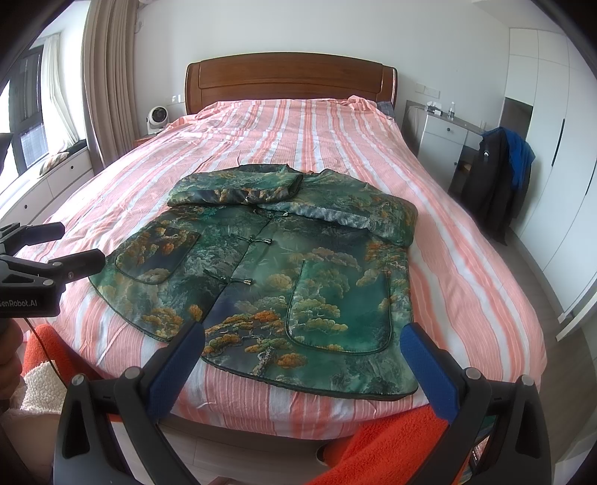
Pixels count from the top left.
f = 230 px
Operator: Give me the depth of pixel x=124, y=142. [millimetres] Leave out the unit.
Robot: 1805
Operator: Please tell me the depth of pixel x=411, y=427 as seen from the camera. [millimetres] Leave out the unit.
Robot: 207
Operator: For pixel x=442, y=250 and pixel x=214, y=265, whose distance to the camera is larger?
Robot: pixel x=442, y=250
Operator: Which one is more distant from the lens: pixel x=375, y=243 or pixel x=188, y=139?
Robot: pixel x=188, y=139
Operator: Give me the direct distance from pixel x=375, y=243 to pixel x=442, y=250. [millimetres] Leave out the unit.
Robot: 191
